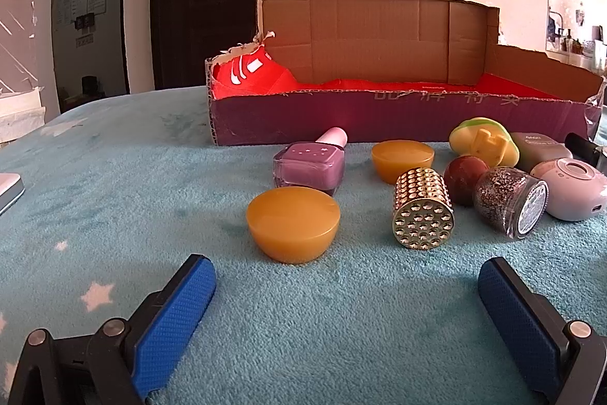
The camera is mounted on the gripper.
If you subtract the horizontal image position of the purple bottle at [302, 164] from that of the gold studded cylinder at [424, 218], measured from the left edge, is the result positive?
Answer: yes
Hauling the purple bottle at [302, 164] over to the gold studded cylinder at [424, 218], which side of the purple bottle at [302, 164] is the trailing side, right or left?
Answer: left
